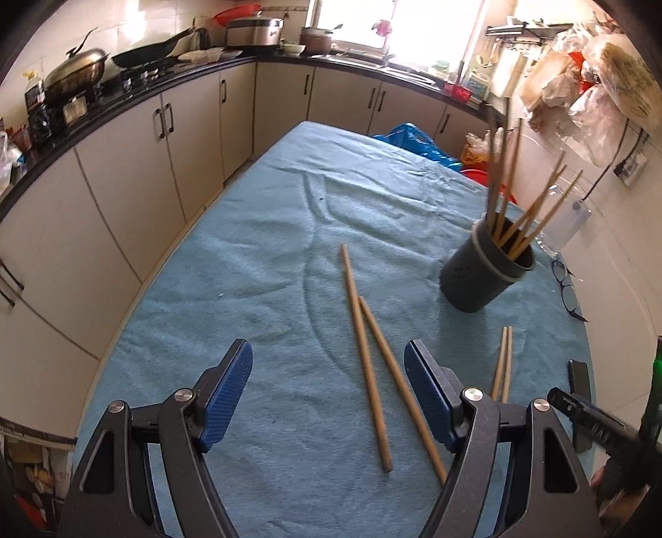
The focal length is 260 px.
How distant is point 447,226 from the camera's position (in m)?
0.367

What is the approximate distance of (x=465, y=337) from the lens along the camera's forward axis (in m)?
0.255

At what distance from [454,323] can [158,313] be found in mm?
313

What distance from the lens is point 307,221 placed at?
0.309m

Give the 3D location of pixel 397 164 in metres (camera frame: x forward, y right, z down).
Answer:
(0.451, 0.133, -0.217)

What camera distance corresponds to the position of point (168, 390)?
0.167 meters

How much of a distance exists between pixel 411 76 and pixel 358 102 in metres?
0.420

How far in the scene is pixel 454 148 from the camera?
1191mm

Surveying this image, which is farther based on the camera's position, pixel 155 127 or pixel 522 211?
pixel 155 127

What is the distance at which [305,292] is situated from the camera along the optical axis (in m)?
0.251

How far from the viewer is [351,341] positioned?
0.230 meters

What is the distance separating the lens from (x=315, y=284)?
0.849 ft

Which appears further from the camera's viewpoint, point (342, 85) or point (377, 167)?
point (342, 85)

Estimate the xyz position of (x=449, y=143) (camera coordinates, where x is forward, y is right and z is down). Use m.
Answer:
(1.178, 0.676, -0.747)

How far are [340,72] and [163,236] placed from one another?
1200 mm

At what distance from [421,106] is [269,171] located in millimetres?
1180

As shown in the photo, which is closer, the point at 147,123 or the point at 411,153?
the point at 411,153

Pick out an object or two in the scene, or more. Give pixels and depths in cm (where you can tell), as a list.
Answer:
- clear jug (567, 224)
- glasses (567, 286)
- blue cloth (257, 265): 25.8 cm
